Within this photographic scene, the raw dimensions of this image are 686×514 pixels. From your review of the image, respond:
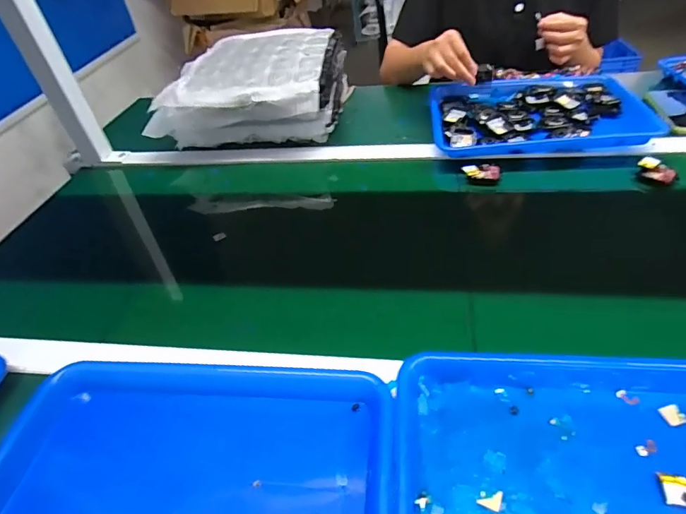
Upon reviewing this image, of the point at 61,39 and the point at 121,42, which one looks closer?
the point at 61,39

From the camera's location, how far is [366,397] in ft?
1.24

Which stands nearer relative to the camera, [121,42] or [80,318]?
[80,318]

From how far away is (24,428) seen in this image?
37.5 centimetres

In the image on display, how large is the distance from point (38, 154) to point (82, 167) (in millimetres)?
716

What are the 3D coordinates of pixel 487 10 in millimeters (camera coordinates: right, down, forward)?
(298, -509, 890)

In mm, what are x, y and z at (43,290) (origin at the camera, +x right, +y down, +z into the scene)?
(-523, 59, 753)

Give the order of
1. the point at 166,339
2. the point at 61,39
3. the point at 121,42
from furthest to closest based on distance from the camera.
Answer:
the point at 121,42 > the point at 61,39 > the point at 166,339

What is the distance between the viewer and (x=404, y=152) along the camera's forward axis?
71.2 cm

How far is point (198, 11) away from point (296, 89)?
1.34 m

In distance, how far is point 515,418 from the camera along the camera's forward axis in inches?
14.26

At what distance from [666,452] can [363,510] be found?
9.42 inches

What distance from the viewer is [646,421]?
354mm

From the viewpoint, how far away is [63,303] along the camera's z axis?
0.80 m

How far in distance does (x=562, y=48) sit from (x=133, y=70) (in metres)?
1.56

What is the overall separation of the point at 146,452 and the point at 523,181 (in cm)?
60.2

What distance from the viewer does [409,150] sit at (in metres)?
0.71

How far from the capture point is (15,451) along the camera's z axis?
36.7 centimetres

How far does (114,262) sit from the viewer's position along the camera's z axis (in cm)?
88.5

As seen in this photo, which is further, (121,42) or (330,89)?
(121,42)

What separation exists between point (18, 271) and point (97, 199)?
19.2 centimetres

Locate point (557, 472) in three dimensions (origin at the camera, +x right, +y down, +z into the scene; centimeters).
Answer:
(16.4, 16.5, 33.1)

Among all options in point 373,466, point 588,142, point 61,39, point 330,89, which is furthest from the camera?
point 61,39
